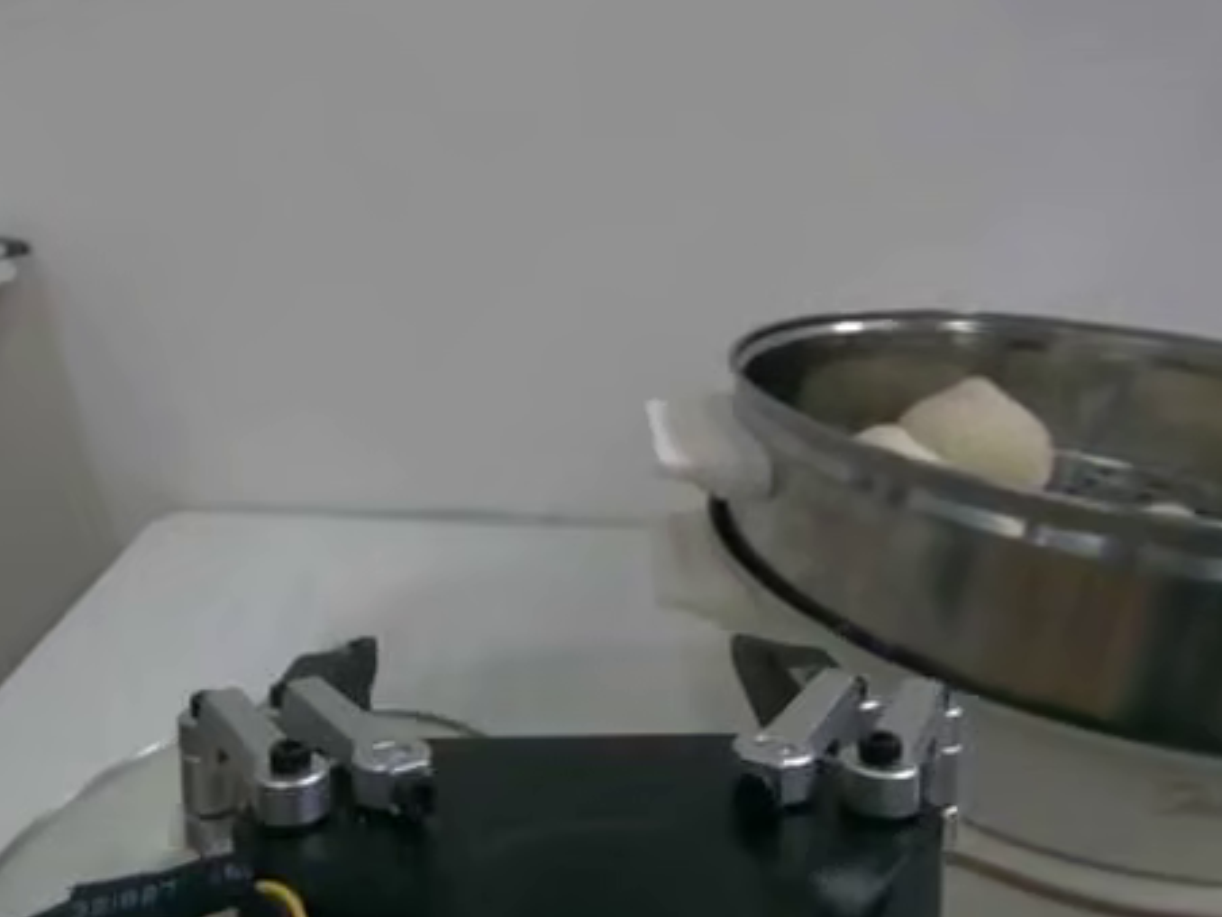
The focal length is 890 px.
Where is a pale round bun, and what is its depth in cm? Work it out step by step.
Position in the image: (974, 426)
Edge pixels: (931, 397), (1048, 475)
Span in the image = √((1048 − 931)² + (475 − 397)²) = 141 px
Real span ≈ 6.5 cm
Depth = focal length × real span ÷ span in the image = 890 × 6.5 ÷ 141 = 41.0 cm
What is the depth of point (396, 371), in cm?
70.0
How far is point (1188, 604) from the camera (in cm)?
25.0
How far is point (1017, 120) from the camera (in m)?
0.618
